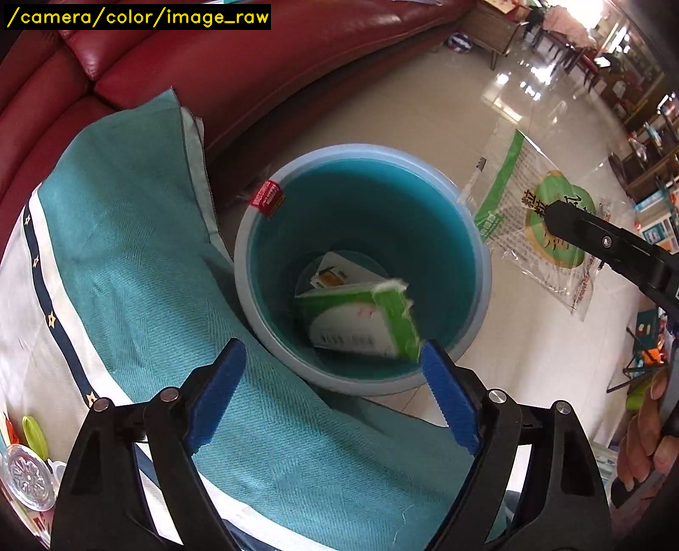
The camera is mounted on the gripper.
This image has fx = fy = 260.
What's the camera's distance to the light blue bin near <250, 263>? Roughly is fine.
8 in

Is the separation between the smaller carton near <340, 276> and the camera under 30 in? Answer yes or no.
Yes

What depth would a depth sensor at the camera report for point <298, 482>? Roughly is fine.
5 in

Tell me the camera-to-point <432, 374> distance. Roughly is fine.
4 in

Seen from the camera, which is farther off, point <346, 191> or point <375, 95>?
Point <375, 95>

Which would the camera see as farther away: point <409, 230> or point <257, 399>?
Point <409, 230>

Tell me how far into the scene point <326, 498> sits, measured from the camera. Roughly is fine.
5 in

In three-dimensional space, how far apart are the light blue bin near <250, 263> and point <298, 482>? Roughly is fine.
7 in

